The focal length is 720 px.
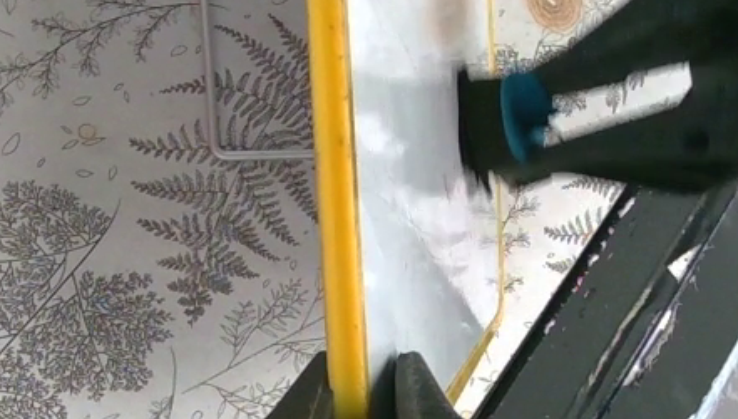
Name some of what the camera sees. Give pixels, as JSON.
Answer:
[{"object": "whiteboard", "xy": [410, 64]}]

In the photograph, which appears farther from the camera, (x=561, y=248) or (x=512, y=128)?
(x=561, y=248)

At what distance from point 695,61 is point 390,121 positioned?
0.507 ft

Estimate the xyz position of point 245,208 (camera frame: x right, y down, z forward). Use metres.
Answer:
(-0.060, 0.000, 0.353)

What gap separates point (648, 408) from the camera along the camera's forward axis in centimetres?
42.2

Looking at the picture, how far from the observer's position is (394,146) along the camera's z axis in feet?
0.495

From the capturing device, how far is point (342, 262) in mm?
116

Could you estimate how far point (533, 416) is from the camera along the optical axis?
1.288 feet

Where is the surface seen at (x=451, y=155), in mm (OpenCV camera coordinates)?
(26, -17, 230)

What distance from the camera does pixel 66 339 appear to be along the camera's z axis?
1.035ft

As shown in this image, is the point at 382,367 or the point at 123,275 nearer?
the point at 382,367

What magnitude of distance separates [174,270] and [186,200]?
3.4cm

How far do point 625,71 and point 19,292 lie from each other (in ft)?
0.862

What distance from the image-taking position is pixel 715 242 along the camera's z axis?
1.505 ft

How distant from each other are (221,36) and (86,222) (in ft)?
0.366

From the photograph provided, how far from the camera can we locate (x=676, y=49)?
0.801ft

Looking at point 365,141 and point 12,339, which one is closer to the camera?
point 365,141

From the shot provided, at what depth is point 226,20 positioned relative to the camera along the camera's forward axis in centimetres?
36.3
